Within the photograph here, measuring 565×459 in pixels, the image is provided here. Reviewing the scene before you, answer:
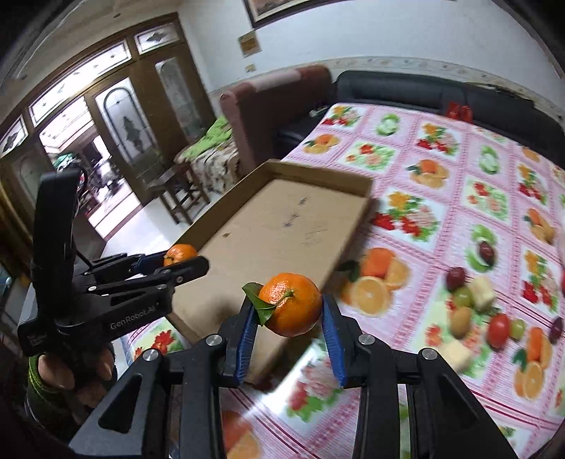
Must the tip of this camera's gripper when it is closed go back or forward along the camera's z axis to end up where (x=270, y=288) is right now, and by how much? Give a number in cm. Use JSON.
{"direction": "back", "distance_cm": 1.8}

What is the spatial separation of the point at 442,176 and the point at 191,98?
3.366m

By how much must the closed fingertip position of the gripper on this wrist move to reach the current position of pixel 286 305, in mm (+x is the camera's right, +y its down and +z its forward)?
(-2, -6, -26)

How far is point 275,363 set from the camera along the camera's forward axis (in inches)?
7.18

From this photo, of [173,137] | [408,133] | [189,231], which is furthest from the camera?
[173,137]

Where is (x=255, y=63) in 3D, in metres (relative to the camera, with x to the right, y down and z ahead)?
(-0.366, -2.010, 1.798)

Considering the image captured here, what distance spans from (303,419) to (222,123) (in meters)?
2.619

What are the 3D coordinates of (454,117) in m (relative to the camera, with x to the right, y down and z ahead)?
(0.928, -0.704, 0.786)

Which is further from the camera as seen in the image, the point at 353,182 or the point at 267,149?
the point at 267,149

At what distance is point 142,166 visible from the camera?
7.648ft

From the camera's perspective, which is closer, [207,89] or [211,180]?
[211,180]

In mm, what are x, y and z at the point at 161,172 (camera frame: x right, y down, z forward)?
(-1805, -1009, 2604)

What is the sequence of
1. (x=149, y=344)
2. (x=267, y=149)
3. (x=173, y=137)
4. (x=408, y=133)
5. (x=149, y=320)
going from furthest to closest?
(x=173, y=137)
(x=267, y=149)
(x=408, y=133)
(x=149, y=344)
(x=149, y=320)

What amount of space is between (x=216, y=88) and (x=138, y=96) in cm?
116.1

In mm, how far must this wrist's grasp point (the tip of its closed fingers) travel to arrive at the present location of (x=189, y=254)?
111

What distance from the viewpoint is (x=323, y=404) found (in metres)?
0.151

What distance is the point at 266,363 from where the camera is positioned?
0.156 meters

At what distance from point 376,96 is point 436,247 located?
4.731 ft

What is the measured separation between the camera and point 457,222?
241 mm

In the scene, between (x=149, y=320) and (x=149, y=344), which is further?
(x=149, y=344)

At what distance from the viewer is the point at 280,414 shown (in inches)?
5.92

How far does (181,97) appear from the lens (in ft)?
7.574

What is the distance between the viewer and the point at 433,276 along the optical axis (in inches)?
8.14

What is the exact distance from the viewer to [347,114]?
46.8 centimetres

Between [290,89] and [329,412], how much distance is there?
5.347ft

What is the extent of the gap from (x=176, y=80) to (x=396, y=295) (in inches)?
135.52

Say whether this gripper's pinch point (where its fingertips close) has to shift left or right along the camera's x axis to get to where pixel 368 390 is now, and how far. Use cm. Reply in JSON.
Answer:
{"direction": "right", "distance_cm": 2.3}
